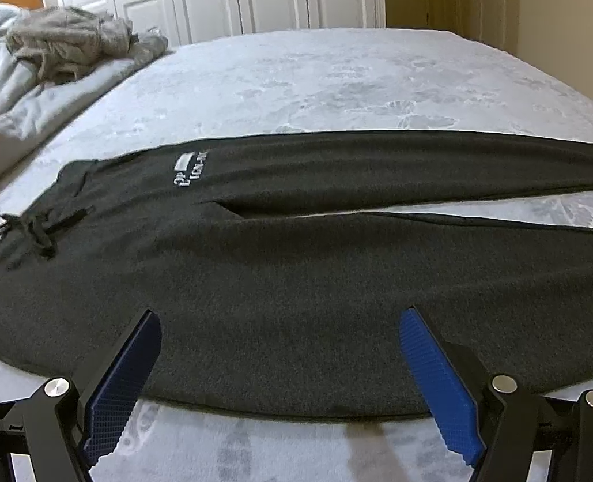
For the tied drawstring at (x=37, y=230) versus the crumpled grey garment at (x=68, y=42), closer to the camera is the tied drawstring.
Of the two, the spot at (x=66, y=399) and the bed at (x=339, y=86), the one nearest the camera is the spot at (x=66, y=399).
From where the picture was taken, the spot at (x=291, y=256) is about 11 in away.
